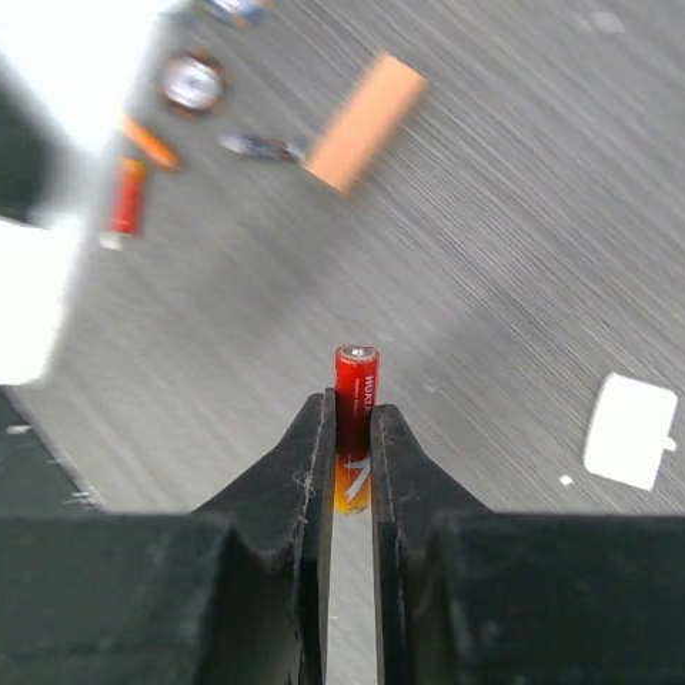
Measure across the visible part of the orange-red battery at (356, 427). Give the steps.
Real size ≈ 3.9 cm
Edges: (355, 511), (357, 346)
Size in the image = √((357 - 355)² + (511 - 346)²) = 165 px
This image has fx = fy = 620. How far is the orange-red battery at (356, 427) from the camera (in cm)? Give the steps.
Depth = focal length × real size / size in the image = 620 × 3.9 / 165 = 14.7 cm
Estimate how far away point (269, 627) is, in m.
0.055
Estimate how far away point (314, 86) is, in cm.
34.3
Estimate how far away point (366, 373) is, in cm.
14.2
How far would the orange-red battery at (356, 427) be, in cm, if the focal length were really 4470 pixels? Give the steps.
Depth = focal length × real size / size in the image = 4470 × 3.9 / 165 = 105.7 cm
